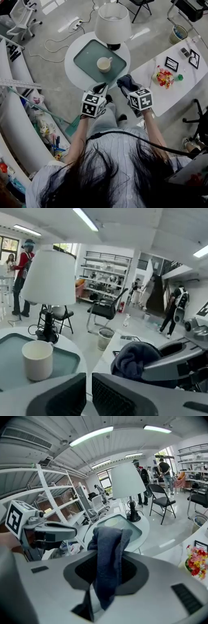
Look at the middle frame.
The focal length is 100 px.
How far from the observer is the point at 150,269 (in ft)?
13.787

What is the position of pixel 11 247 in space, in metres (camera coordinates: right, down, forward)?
(-3.753, -2.917, 3.051)

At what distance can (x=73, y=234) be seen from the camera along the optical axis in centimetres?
361.8

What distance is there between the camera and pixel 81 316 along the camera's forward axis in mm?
2593

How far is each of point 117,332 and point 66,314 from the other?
0.710 meters

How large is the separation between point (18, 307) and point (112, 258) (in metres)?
4.074

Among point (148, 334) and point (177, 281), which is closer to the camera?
point (148, 334)

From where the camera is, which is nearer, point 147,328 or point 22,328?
point 22,328

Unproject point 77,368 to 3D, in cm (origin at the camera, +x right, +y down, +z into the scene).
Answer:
(-8.8, 19.5, 32.3)

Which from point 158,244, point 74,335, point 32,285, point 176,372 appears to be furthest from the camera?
point 158,244

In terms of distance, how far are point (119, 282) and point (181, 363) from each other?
413.9 centimetres

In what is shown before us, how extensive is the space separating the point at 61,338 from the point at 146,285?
4552 millimetres

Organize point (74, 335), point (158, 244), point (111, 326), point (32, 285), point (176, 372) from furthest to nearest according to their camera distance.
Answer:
point (158, 244), point (111, 326), point (74, 335), point (32, 285), point (176, 372)

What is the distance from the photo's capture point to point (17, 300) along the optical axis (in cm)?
175.8

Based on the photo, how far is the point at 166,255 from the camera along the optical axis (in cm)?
347.3

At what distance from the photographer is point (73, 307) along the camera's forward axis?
317.4 centimetres

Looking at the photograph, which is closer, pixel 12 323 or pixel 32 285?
pixel 32 285

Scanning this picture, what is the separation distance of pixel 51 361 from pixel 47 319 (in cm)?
20.2

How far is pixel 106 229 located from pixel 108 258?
1435mm

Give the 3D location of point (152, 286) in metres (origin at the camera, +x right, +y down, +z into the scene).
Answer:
(2.100, -1.075, 4.348)

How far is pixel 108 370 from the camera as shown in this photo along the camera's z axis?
63.2 cm

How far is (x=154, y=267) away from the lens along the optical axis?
425.0 centimetres

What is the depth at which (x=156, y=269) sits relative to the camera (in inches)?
167.35
